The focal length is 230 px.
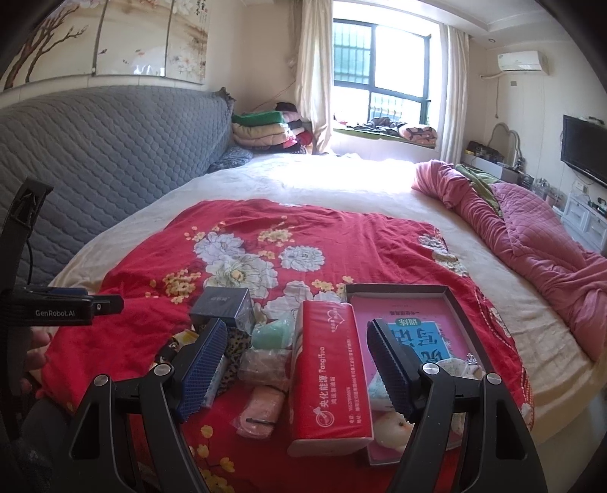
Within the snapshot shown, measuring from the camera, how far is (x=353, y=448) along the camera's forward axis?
0.168 m

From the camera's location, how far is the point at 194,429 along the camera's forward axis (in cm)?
20.6

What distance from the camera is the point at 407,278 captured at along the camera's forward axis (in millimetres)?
476

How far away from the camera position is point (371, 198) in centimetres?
92.4

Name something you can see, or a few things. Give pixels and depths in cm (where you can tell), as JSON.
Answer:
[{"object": "pink quilt", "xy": [538, 242]}, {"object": "grey headboard", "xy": [95, 151]}, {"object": "shallow open box", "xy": [451, 299], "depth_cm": 38.7}, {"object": "red tissue pack", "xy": [327, 375], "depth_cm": 20.8}]

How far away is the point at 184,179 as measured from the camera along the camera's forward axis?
44.07 inches

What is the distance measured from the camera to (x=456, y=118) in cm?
204.1

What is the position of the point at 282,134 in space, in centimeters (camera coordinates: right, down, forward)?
(-14.2, -105.2, 176.1)

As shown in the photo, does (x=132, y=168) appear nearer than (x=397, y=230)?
No

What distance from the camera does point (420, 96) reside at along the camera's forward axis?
8.731ft

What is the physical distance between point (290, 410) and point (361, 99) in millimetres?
3826

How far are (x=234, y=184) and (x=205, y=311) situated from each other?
0.840 m

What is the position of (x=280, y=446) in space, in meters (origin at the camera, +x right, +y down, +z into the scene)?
(-0.021, 0.212, 0.205)

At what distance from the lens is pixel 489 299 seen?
41.2cm

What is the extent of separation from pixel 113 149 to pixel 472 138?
3.727 meters

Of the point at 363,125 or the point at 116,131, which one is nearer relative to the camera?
the point at 116,131

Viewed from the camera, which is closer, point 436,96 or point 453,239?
point 453,239

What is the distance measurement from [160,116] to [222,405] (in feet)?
4.034
